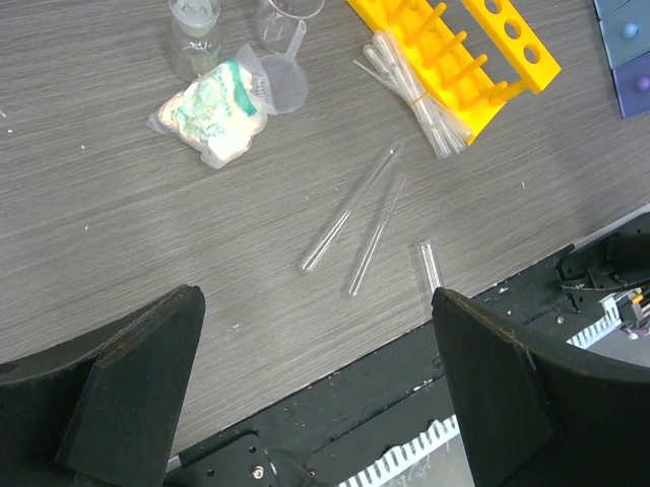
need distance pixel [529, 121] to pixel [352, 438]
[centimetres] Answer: About 44.2 centimetres apart.
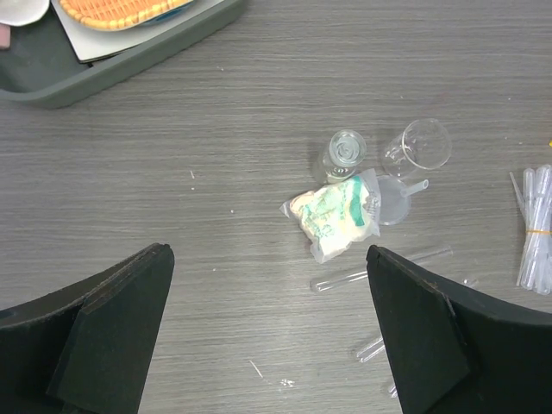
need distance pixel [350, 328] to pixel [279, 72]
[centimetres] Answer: About 33.6 centimetres apart.
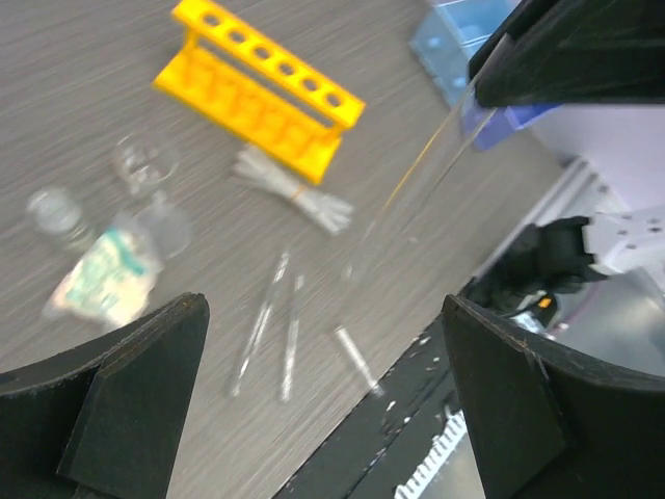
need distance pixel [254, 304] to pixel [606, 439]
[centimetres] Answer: About 42.7 centimetres apart.
